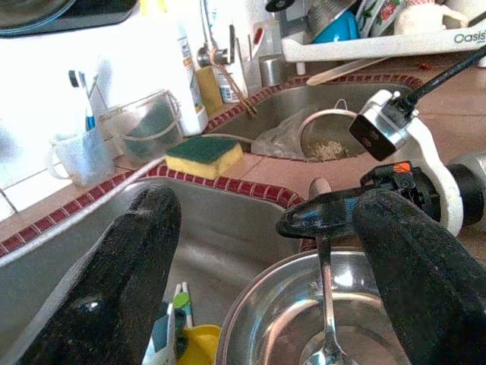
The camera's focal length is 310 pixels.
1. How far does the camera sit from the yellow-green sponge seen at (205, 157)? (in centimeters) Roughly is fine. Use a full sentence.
Seen from the camera, the yellow-green sponge seen at (205, 157) lies at a depth of 41 cm.
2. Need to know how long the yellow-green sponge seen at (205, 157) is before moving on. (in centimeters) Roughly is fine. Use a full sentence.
Measured end to end, the yellow-green sponge seen at (205, 157) is approximately 11 cm.
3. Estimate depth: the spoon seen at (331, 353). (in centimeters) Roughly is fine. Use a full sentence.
The z-distance from the camera to the spoon seen at (331, 353) is 19 cm.
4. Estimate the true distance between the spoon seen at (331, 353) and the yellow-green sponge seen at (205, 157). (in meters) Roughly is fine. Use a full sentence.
The straight-line distance between the spoon seen at (331, 353) and the yellow-green sponge seen at (205, 157) is 0.28 m.
